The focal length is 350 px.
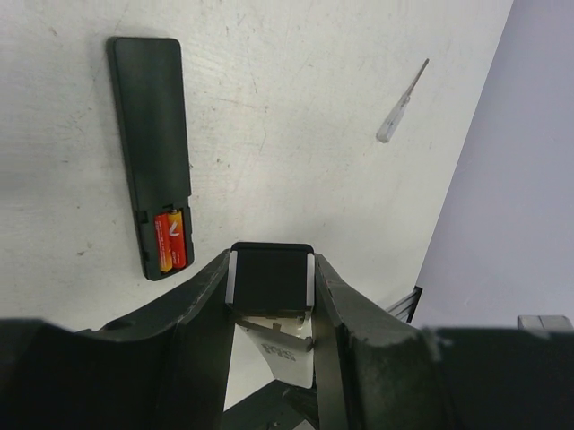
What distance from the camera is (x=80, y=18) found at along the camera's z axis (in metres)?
0.164

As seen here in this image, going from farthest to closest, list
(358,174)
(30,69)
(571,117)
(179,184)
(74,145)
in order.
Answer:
(571,117)
(358,174)
(179,184)
(74,145)
(30,69)

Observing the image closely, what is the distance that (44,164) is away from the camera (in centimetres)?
17.4

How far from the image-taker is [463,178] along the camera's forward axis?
0.730m

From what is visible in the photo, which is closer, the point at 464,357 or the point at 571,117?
the point at 464,357

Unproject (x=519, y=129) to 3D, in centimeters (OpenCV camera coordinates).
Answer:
(44.2, -16.9, 65.6)

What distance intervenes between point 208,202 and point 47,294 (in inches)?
4.51

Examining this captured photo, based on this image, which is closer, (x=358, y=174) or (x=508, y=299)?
(x=358, y=174)

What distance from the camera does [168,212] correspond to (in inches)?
8.96

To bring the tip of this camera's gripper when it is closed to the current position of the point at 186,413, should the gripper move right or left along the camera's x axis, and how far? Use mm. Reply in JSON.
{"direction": "left", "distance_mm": 17}

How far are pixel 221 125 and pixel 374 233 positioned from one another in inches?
12.93

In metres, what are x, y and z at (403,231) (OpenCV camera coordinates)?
(0.202, 0.021, 0.602)

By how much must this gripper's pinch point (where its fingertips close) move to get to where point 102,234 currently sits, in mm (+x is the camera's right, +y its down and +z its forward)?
(-104, -8, 59)

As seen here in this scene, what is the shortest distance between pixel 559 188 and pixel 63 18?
757 millimetres

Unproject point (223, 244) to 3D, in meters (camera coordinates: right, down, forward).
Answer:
(-0.050, 0.020, 0.289)

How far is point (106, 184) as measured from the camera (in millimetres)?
201

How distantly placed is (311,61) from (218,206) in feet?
0.469

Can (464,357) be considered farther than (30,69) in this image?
No

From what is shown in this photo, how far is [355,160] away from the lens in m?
0.401

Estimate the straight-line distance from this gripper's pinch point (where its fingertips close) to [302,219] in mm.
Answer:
214

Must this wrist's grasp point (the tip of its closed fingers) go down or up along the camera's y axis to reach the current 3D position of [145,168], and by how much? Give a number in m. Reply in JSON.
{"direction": "up", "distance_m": 0.046}

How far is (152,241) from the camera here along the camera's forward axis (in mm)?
225

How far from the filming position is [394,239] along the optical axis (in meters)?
0.582

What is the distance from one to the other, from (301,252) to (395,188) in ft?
1.387

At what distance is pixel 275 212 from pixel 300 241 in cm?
6.0

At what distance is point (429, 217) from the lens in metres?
0.687

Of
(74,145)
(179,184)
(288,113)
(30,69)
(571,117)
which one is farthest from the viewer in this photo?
(571,117)
